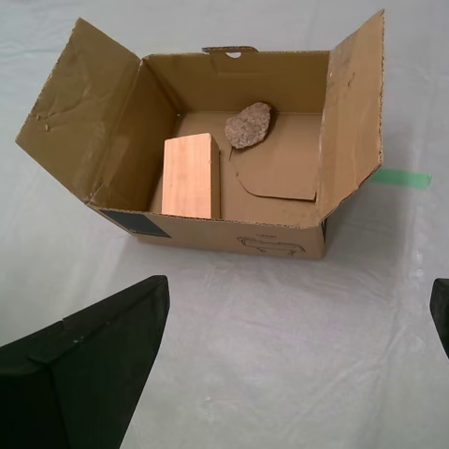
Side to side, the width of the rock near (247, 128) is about 2.3 in.
